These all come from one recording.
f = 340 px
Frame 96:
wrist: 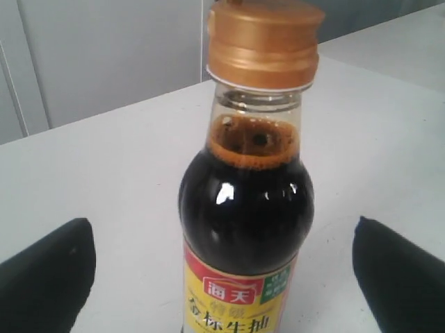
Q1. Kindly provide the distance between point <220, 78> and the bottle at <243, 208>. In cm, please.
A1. 5.2 cm

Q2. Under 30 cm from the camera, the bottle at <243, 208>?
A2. yes

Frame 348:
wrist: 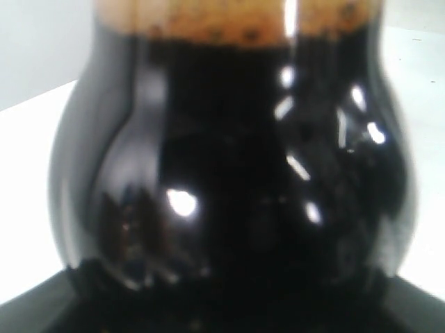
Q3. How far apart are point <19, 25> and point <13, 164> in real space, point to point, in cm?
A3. 17.0 cm

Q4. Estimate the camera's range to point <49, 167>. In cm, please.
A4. 31.6 cm

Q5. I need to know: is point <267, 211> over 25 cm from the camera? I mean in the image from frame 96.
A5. no

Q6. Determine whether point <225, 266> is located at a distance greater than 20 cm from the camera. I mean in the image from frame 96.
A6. no

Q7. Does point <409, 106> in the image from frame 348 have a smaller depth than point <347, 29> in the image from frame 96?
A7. yes

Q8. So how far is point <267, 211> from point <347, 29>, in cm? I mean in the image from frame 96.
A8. 170.0 cm

